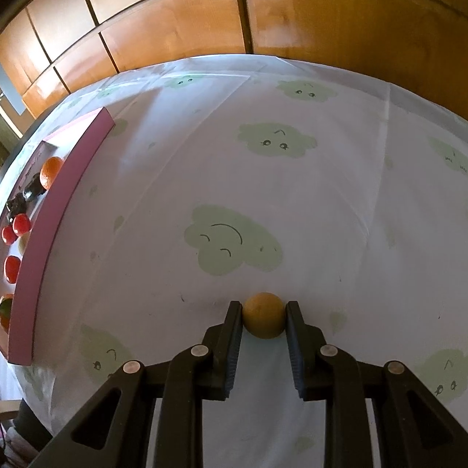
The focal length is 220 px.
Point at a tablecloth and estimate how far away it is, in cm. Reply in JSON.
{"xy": [341, 197], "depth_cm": 14.5}
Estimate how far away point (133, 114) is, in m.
0.21
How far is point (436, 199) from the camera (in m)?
0.14
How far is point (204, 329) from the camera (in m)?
0.12
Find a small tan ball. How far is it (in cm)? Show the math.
Pixel: (263, 314)
Endpoints: (263, 292), (263, 339)
Size in pixels = 339 − 292 = 47 px
Actual size ≈ 2.4 cm
Distance = focal length × actual size / size in pixels = 220 × 2.4 / 47 = 11.2 cm
